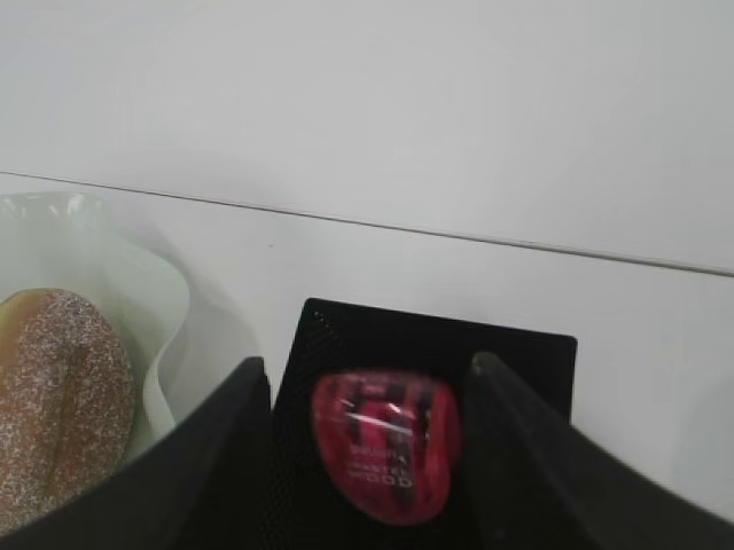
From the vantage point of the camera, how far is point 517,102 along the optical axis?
0.292 metres

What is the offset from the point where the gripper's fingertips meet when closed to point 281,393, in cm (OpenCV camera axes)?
(-2.1, 1.1, 2.3)

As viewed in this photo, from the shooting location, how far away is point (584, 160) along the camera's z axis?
0.883ft

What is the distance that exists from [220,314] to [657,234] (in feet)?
0.673

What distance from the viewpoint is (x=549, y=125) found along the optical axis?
282 millimetres

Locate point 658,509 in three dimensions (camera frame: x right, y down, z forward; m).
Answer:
(0.034, 0.030, 0.066)

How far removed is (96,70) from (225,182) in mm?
149

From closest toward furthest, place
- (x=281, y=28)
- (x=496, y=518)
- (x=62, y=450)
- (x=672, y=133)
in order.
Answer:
(x=496, y=518)
(x=62, y=450)
(x=672, y=133)
(x=281, y=28)

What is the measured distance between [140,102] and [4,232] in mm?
124

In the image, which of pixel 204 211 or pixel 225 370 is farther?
pixel 204 211

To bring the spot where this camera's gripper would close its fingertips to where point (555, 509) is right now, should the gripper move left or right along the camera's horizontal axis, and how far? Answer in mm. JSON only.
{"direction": "right", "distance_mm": 23}

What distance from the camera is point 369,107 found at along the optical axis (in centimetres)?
31.4

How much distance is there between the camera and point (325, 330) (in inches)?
5.86

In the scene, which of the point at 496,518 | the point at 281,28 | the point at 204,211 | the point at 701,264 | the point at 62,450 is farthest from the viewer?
the point at 281,28

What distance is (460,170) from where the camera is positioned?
0.283 meters

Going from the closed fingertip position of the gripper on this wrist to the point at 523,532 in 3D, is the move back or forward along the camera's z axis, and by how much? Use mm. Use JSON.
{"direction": "back", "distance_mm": 40}

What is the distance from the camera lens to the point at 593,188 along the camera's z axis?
26.2cm

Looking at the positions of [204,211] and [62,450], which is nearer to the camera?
[62,450]

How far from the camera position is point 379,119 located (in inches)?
12.14

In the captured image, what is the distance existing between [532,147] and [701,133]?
74 mm

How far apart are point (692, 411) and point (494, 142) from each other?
14.8 cm

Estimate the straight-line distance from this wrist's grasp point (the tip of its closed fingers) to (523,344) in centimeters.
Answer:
4.1

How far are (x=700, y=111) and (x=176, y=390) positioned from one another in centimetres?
27.9

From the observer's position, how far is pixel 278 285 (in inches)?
10.98

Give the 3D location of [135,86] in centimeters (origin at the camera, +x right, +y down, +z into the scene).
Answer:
(-15.1, -10.7, 36.6)

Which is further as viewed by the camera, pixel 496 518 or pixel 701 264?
pixel 701 264

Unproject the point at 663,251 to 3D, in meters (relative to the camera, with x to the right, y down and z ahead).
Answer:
(0.126, -0.001, 0.242)
